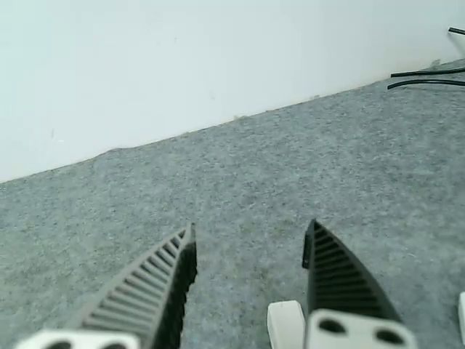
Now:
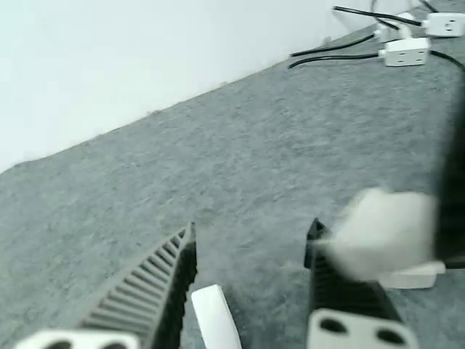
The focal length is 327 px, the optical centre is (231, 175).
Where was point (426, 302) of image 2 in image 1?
out of view
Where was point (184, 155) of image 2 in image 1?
[268, 163]
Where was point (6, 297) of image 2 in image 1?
[88, 270]
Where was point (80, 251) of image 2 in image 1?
[159, 239]
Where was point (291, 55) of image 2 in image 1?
[392, 75]
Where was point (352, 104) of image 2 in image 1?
[461, 134]
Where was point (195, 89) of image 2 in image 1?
[286, 99]
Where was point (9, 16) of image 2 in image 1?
[129, 12]
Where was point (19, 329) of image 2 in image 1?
hidden
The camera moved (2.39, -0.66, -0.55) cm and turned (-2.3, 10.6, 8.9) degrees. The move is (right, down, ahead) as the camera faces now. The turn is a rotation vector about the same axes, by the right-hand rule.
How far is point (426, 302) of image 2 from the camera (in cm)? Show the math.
In image 1: out of view, so can't triangulate
Depth ≈ 21.8 cm
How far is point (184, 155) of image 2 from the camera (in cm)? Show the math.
In image 1: (268, 163)
Lens distortion: small
Without the rotation = (268, 163) rotated by (2.3, -10.6, -8.9) degrees = (204, 149)
Parallax in x = 204 − 184 = 20 px
Pixels from centre = 204 − 231 = -27 px
Depth = (focal length × move right − pixels from centre × move ahead) / parallax = (327 × 2.39 − (-27) × (-0.55)) / 20 = (781.53 − 14.85) / 20 = 766.68 / 20 = 38.3 cm
